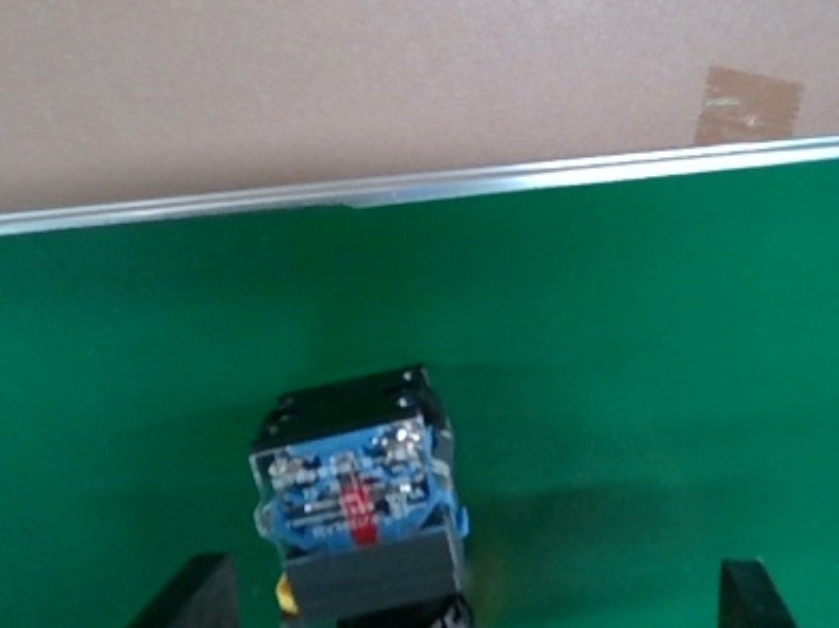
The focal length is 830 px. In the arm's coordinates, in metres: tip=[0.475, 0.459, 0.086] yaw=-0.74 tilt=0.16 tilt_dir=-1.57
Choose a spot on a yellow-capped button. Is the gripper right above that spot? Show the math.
Yellow-capped button: at (363, 516)
Spot straight below the gripper: (480, 520)
Gap right in the image ~ -0.022 m
Gap up in the image ~ 0.021 m
Image right, in the arm's axes = (cos(yaw), sin(yaw)) = (cos(-0.74), sin(-0.74)) = (0.738, -0.674)
Image up, in the arm's axes = (-sin(yaw), cos(yaw)) = (0.674, 0.738)
Move = gap right * image right + gap up * image up = -0.022 * (0.738, -0.674) + 0.021 * (0.674, 0.738) = (-0.002, 0.030) m
Goal = tip + move = (0.475, 0.459) + (-0.002, 0.030) = (0.473, 0.489) m
Length of the move = sqrt((-0.002)**2 + 0.030**2) = 0.030 m
Lined up (within 0.02 m)? 0.030 >= 0.02, so no
